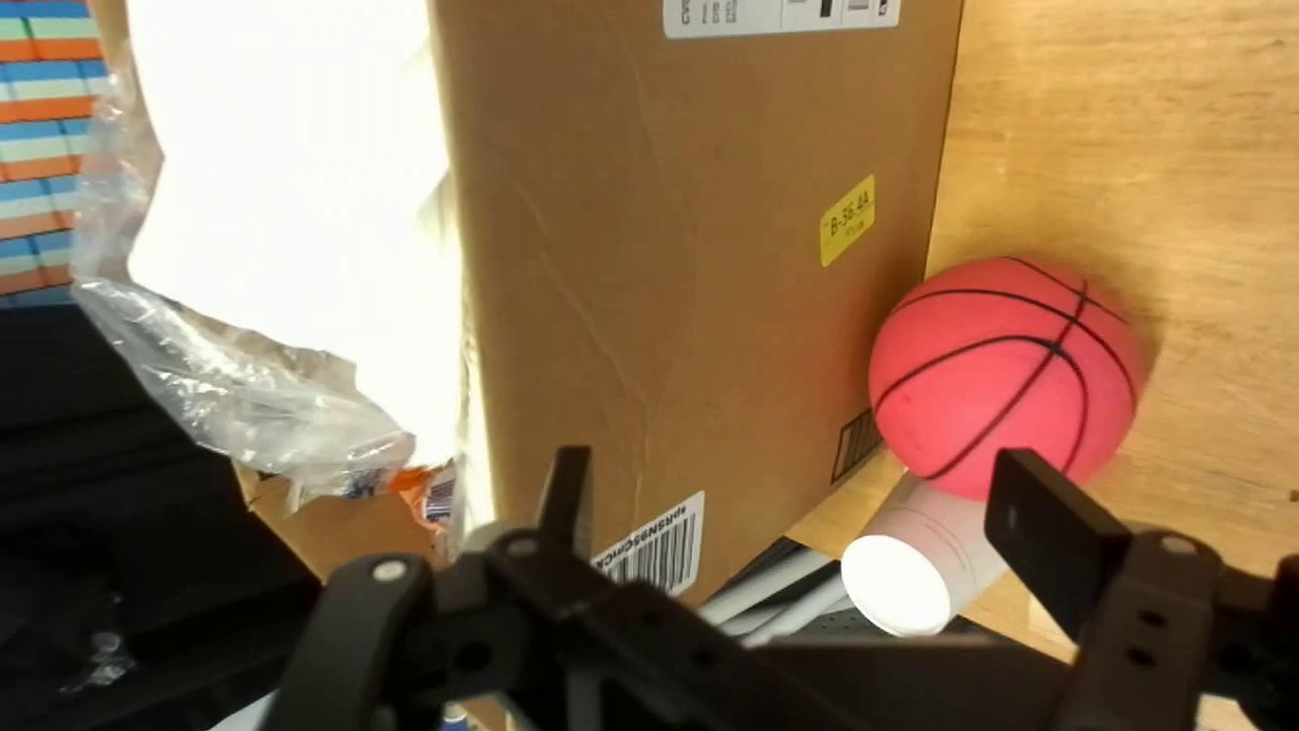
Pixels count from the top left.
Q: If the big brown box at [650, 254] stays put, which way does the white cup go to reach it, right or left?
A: left
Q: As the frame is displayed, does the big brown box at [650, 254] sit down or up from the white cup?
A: up
